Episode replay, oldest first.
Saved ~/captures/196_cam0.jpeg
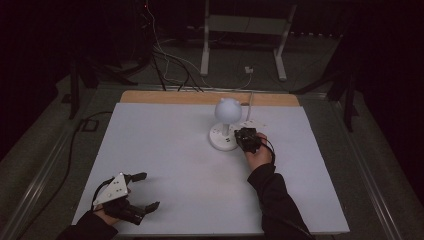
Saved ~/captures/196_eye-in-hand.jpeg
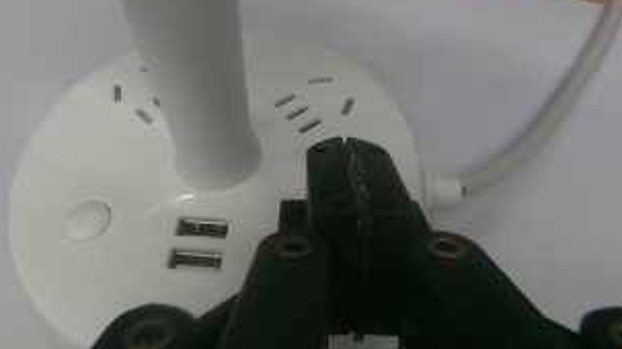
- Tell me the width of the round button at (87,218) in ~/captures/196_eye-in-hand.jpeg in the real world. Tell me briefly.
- My estimate is 1.2 centimetres.
